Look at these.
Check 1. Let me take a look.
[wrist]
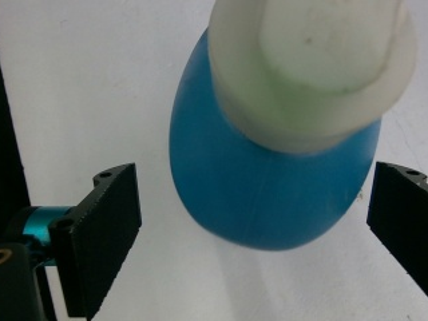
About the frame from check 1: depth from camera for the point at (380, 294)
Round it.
21 cm.
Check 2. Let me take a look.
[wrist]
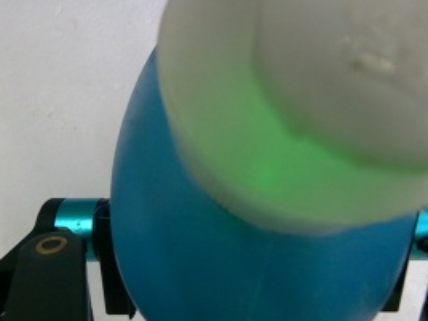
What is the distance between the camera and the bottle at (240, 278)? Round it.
6 cm.
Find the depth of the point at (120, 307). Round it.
8 cm.
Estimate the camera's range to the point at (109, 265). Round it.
8 cm.
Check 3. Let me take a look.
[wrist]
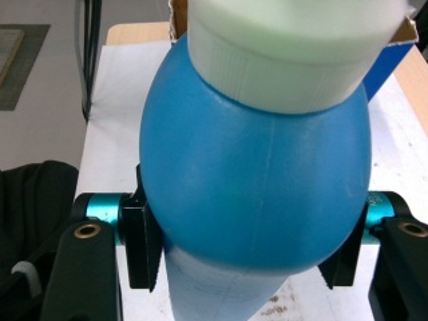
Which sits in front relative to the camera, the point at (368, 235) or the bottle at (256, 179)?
The bottle at (256, 179).
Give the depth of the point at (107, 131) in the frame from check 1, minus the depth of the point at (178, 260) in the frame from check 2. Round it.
18 cm.
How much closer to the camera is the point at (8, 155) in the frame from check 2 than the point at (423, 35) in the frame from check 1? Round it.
4 cm.
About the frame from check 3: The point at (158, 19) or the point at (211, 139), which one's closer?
The point at (211, 139).
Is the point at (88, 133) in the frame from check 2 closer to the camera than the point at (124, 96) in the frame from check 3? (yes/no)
Yes.
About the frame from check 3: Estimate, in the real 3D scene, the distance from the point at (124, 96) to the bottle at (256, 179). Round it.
45 cm.
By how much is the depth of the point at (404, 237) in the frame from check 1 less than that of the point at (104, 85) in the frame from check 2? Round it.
16 cm.
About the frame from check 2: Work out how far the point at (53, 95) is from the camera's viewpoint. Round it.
23 cm.
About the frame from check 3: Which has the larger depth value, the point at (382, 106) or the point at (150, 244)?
The point at (382, 106).
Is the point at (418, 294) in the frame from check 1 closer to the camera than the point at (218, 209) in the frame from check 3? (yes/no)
No.
